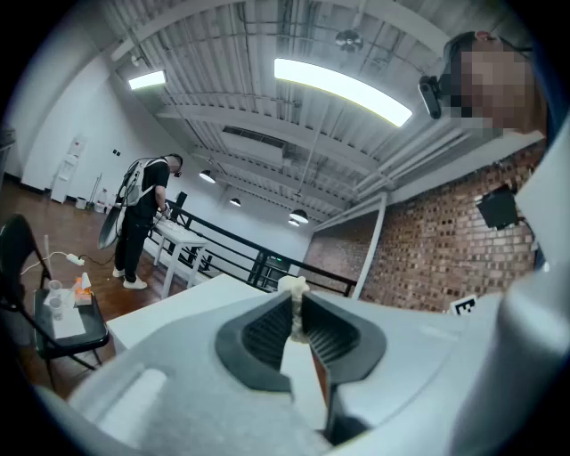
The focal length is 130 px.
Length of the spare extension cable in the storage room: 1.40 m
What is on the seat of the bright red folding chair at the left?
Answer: The chair is black; clear cups and paper are on it.
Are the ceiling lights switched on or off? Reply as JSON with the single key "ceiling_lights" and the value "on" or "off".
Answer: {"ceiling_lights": "on"}
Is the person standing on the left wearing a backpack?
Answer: Yes, the person on the left has a backpack on.
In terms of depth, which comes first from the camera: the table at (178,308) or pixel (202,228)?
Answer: The table at (178,308)
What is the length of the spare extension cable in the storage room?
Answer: 1.40 m
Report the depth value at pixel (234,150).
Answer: 293 cm
